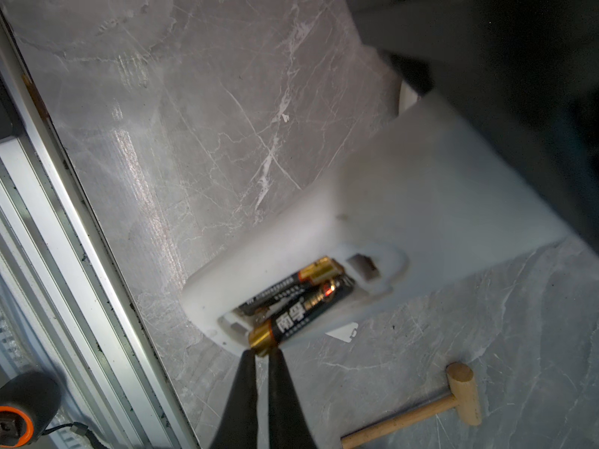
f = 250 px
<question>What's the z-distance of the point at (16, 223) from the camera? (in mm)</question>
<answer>199 mm</answer>
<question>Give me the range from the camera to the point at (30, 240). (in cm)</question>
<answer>20.5 cm</answer>
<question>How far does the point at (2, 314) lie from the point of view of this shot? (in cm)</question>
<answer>20.9 cm</answer>
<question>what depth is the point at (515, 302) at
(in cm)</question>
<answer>35.5 cm</answer>
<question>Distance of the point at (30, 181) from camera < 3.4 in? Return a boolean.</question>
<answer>False</answer>
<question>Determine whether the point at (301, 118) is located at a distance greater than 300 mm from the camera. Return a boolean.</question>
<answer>False</answer>
